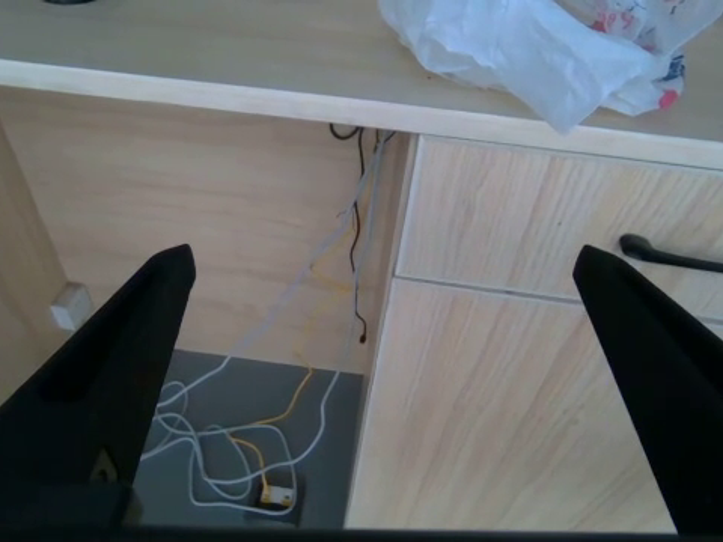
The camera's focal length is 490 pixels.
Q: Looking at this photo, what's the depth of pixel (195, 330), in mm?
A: Maybe 1184 mm.
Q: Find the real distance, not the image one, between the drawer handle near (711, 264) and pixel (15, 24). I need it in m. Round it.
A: Just about 0.48 m.
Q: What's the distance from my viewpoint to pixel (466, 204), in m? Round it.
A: Maybe 0.32 m.
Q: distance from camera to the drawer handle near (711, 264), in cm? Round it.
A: 31 cm, roughly.
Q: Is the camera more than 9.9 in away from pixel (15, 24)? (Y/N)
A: Y
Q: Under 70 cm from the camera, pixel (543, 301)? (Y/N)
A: Y
